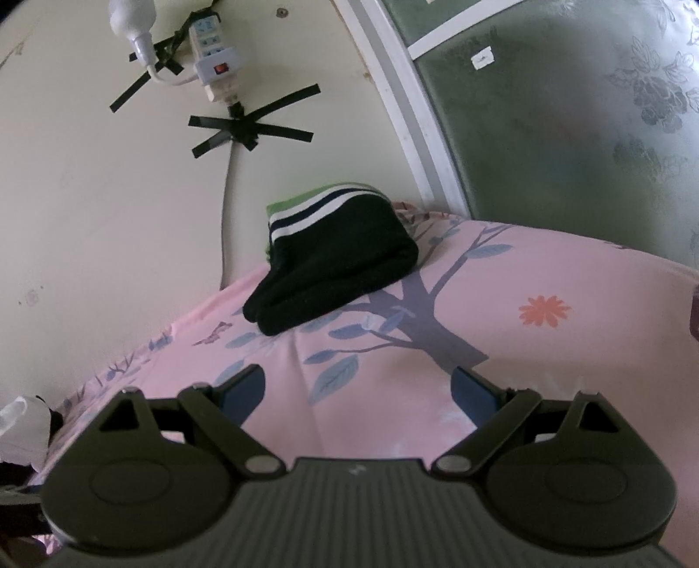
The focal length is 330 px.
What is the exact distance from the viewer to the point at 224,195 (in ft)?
1.584

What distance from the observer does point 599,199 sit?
277mm

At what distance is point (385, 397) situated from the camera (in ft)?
0.600

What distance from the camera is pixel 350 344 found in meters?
0.247

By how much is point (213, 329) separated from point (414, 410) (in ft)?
1.233

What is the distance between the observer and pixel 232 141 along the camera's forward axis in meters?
0.461

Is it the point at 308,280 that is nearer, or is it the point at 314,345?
the point at 314,345

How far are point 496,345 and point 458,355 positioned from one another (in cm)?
2.4

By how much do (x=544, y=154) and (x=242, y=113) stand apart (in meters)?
0.453

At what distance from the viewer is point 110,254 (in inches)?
17.00

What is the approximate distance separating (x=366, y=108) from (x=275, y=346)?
1.504 feet

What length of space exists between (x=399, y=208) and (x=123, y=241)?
18.92 inches

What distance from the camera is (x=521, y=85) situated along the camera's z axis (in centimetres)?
28.6

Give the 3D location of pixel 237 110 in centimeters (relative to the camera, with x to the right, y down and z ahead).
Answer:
(-20.1, -29.9, 44.6)

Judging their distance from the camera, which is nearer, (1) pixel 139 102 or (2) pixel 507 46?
(2) pixel 507 46

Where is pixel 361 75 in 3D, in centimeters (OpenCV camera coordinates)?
(0.3, -40.0, 50.5)

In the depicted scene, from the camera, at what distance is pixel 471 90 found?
36.4 centimetres

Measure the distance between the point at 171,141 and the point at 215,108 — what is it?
0.294 feet

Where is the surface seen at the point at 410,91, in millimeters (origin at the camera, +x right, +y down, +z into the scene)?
(83, -328, 453)

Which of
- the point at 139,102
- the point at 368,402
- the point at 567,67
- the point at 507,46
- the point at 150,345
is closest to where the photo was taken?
the point at 368,402

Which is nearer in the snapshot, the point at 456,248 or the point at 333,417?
the point at 333,417

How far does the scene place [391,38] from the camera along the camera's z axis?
40.4cm

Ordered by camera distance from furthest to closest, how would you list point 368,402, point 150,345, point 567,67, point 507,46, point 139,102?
1. point 150,345
2. point 139,102
3. point 507,46
4. point 567,67
5. point 368,402
